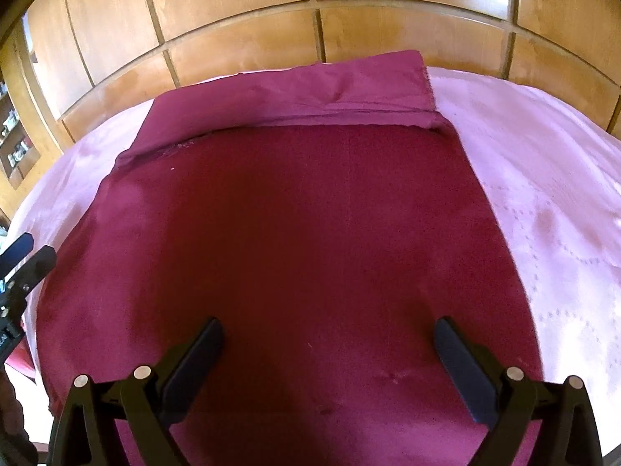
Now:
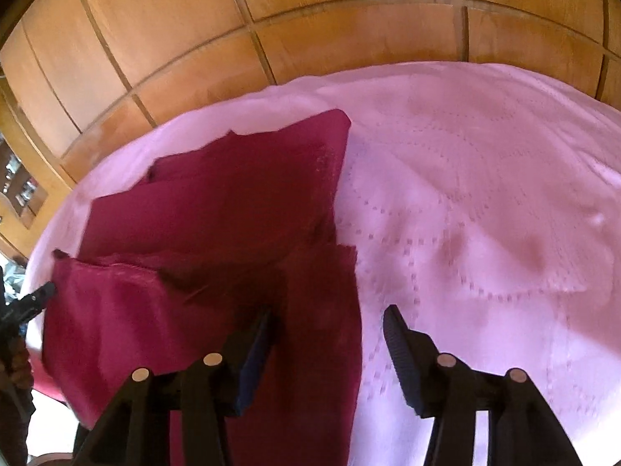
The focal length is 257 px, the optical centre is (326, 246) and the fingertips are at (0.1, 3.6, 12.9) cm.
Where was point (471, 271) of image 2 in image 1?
[563, 238]
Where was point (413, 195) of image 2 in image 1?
[507, 176]
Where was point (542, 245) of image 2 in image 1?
[596, 231]
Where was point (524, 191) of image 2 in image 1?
[574, 193]
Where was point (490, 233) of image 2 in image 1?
[566, 214]
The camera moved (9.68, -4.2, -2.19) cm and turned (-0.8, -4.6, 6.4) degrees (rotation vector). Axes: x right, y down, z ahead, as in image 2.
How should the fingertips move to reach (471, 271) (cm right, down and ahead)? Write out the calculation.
Match in image 1: (563, 238)
Lens distortion: too large to triangulate
Depth by eye: about 13.9 cm
Right of the camera: about 9.0 cm
Down from the camera: about 1.6 cm
Offset = (right, down, depth) - fingertips = (9.0, 1.6, 13.9) - (0.1, 3.6, 12.9) = (8.9, -2.0, 1.0) cm
Between the fingers? no
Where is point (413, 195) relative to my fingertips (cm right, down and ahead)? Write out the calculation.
Match in image 1: (507, 176)
Lens distortion: too large to triangulate
Depth by eye: about 18.4 cm
Right of the camera: about 6.7 cm
Down from the camera: about -3.8 cm
Offset = (right, down, depth) - fingertips = (6.7, -3.8, 18.4) - (0.1, 3.6, 12.9) = (6.6, -7.4, 5.5) cm
Between the fingers? no
